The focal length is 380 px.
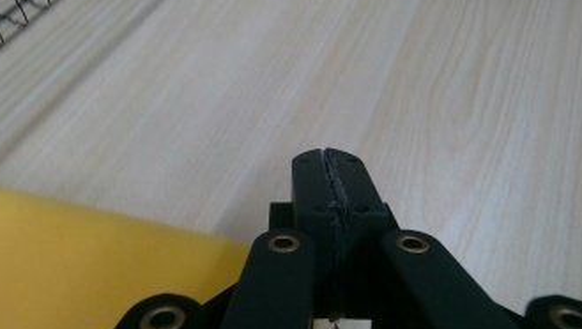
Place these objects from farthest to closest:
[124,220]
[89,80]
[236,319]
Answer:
[89,80] → [124,220] → [236,319]

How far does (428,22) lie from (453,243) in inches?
4.40

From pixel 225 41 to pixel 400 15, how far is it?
89 mm

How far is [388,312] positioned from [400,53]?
138 mm

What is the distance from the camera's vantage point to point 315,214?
0.253 ft

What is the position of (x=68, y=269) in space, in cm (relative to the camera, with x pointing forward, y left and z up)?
(12.1, 7.1, -3.3)

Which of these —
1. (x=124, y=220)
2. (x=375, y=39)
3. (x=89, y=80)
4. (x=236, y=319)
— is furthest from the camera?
(x=375, y=39)

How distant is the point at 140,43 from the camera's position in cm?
16.3

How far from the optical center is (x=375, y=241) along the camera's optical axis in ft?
0.248

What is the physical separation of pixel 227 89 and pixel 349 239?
3.94 inches

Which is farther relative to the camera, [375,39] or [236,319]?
[375,39]

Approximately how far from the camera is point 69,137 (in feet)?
0.462

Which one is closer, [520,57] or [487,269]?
[487,269]

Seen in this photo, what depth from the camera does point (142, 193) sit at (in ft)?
0.442

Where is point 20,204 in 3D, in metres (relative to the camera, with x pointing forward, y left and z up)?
(0.128, 0.092, -0.013)

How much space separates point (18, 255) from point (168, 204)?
0.048m

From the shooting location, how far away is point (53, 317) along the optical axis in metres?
0.115

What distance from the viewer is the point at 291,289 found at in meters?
0.059

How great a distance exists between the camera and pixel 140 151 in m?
0.141

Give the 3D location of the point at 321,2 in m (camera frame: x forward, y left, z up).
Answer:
(0.187, -0.015, 0.080)

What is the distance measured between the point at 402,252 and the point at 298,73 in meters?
0.113

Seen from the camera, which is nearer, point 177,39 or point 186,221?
point 186,221

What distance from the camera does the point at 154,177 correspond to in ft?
0.452
